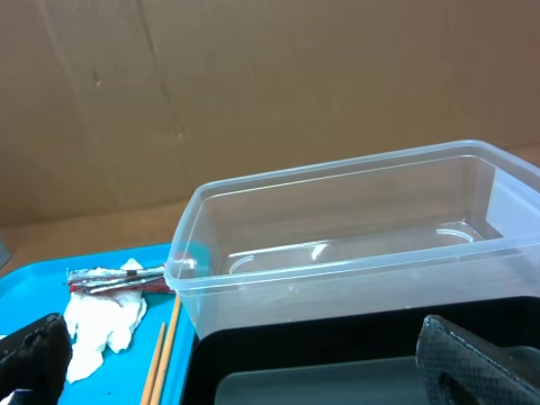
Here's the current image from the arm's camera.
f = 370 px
Question: Next: the point at (242, 214) or the point at (316, 352), which is closer to the camera?
Answer: The point at (316, 352)

Question: Looking at this photo, what's the depth of the point at (336, 370)?
Answer: 287 mm

Question: Is the point at (205, 352) or the point at (226, 98) the nearer one?
Answer: The point at (205, 352)

Question: Depth check: is the point at (178, 244) in front of the point at (161, 47) from the camera's point of view?
Answer: Yes

